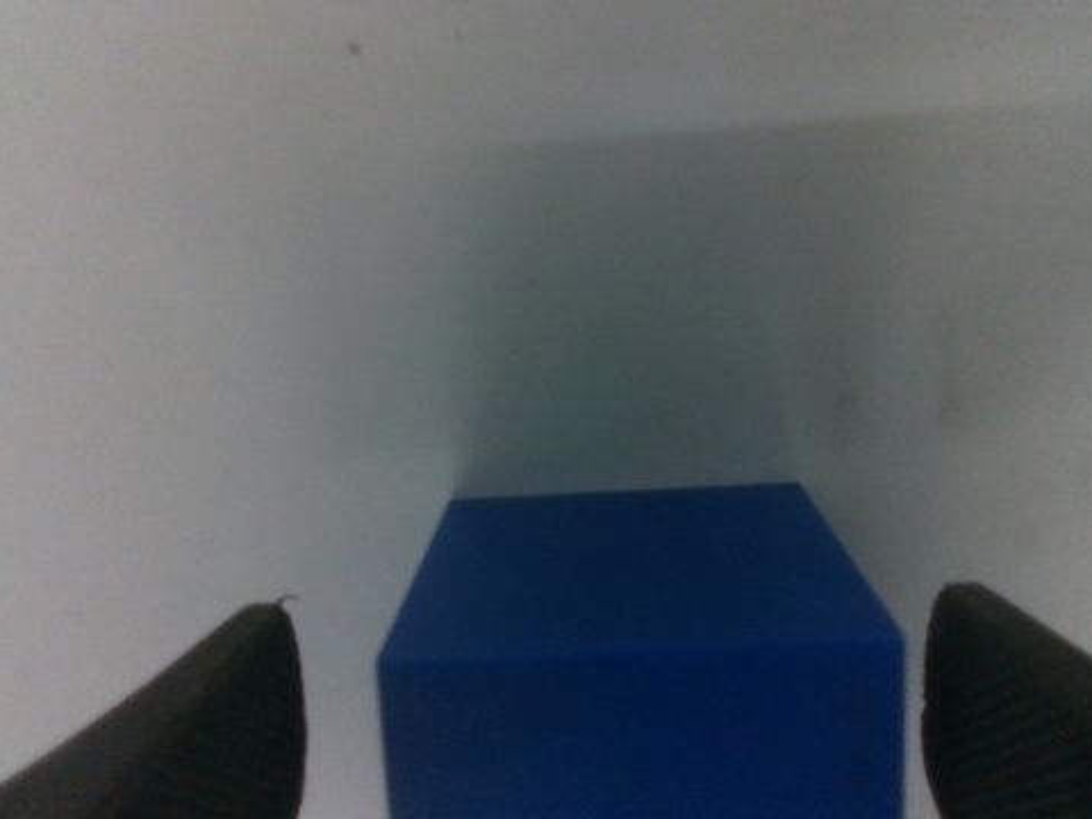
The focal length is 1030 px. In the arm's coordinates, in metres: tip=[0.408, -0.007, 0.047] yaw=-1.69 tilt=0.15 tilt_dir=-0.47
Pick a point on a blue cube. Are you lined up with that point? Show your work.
Blue cube: pixel (640, 656)
Spot straight below the gripper: (611, 678)
Gap right in the picture ≈ 0.003 m
Gap up in the picture ≈ 0.008 m
Picture right, in the arm's axes = (cos(yaw), sin(yaw)) = (cos(-1.69), sin(-1.69)) = (-0.119, -0.993)
Picture up, in the arm's axes = (-sin(yaw), cos(yaw)) = (0.993, -0.119)
Move = gap right × picture right + gap up × picture up = 0.003 × (-0.119, -0.993) + 0.008 × (0.993, -0.119) = (0.008, -0.004) m
Target = tip + move = (0.408, -0.007) + (0.008, -0.004) = (0.416, -0.011) m
Length of the move = √(0.008² + (-0.004)²) = 0.009 m
Lined up (within 0.02 m)? 0.009 < 0.02, so yes
